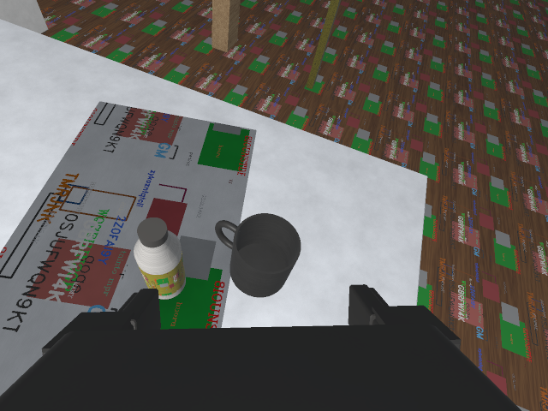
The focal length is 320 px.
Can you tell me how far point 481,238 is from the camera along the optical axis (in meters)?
1.400

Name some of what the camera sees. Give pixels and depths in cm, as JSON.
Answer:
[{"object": "bottle", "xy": [160, 258], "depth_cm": 34.3}, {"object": "mug", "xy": [261, 252], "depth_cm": 49.4}]

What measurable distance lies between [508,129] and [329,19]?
49.20 inches

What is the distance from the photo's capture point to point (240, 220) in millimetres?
525

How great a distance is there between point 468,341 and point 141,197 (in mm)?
1182

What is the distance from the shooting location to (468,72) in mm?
2226

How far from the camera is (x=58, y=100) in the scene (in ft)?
1.998

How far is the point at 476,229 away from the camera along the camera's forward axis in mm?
1423

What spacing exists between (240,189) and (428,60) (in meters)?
2.234

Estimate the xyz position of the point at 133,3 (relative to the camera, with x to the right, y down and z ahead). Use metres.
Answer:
(-0.925, -1.317, 2.032)

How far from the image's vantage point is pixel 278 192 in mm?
573

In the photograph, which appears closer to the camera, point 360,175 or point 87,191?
point 87,191

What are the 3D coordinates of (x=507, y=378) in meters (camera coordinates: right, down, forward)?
(0.763, 0.570, 1.076)

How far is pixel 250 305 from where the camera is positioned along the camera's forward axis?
0.449 m

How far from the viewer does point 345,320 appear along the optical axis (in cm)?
46.1

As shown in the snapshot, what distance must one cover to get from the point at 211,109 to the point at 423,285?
1.019 meters
